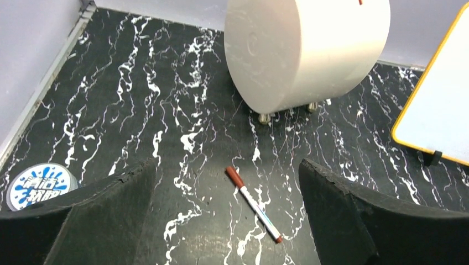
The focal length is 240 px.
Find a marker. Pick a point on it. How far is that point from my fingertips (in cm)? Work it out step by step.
Where the fingertips would meet: pixel (226, 163), depth ≈ 14.9 cm
Marker: pixel (232, 172), depth ≈ 39.9 cm
Ahead = object depth - fingertip depth = 39.9 - 14.9 = 25.0 cm
Right of the fingertips ≈ 0.5 cm
Down from the fingertips ≈ 4.5 cm
Distance = sqrt(ahead^2 + right^2 + down^2) = sqrt(25.0^2 + 0.5^2 + 4.5^2) = 25.4 cm
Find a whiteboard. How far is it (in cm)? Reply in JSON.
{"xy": [430, 128], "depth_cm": 48.1}
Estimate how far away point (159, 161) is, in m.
0.393
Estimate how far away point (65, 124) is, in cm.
39.3
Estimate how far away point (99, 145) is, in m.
0.386
